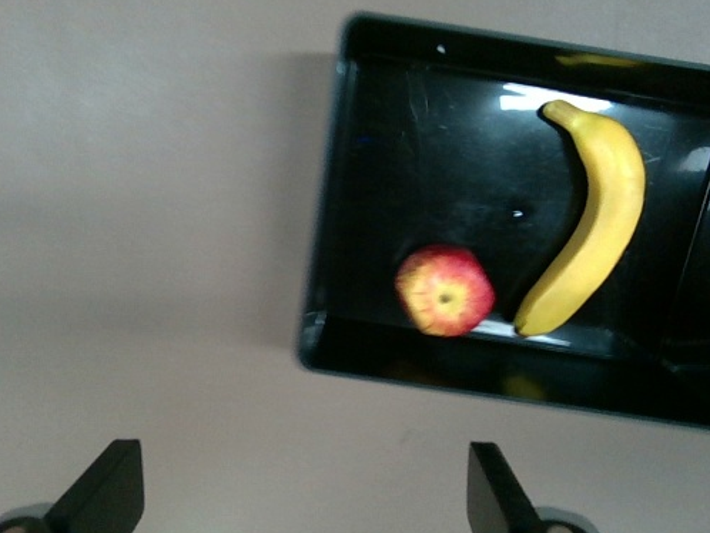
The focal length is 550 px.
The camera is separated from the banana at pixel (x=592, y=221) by 43 centimeters.
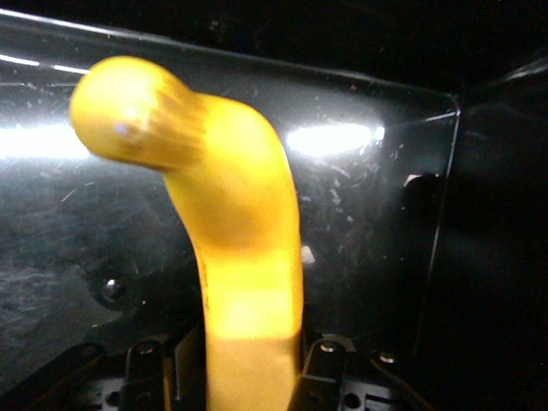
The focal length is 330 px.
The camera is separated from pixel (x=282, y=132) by 15 centimeters.
